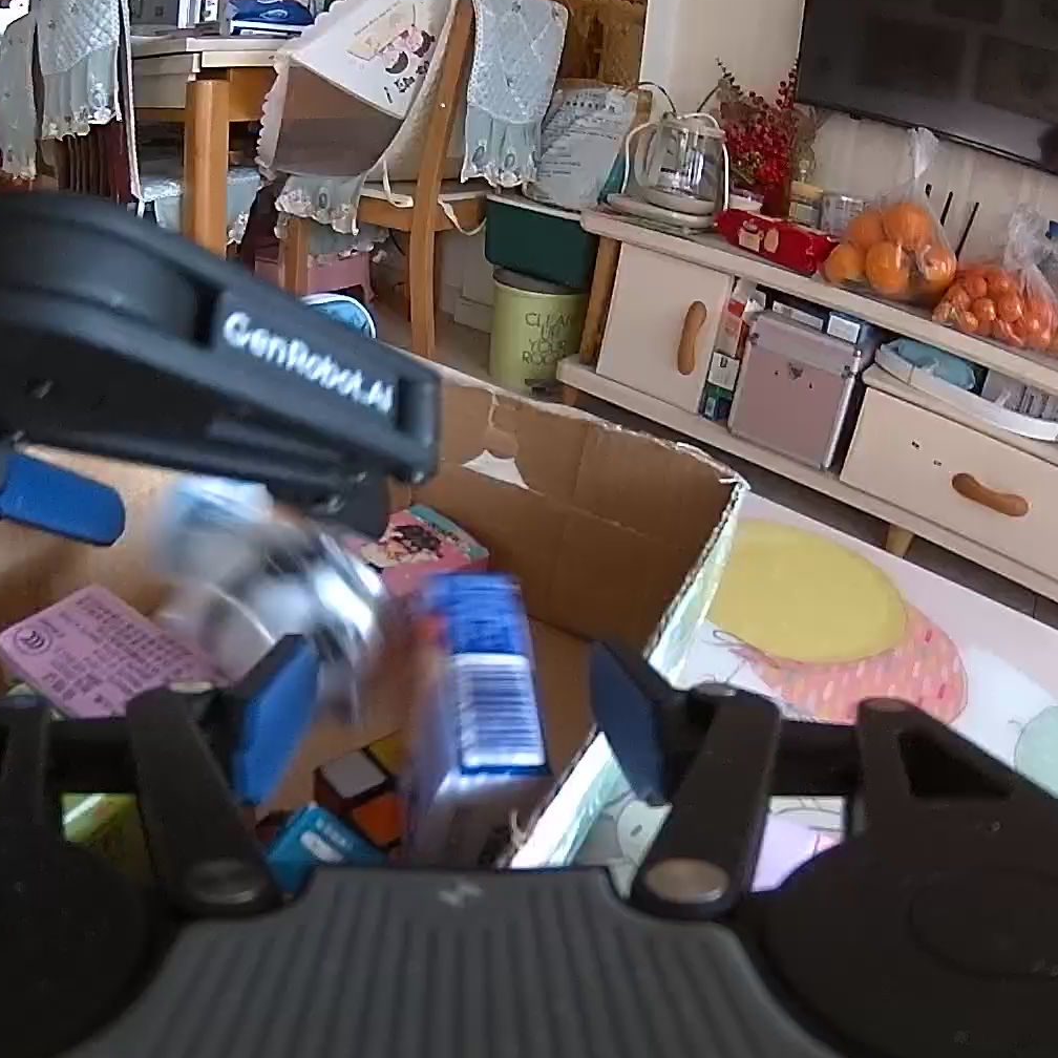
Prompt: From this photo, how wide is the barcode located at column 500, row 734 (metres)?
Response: 0.017

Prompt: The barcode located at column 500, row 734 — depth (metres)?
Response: 0.149

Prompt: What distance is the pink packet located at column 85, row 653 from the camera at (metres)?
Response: 0.198

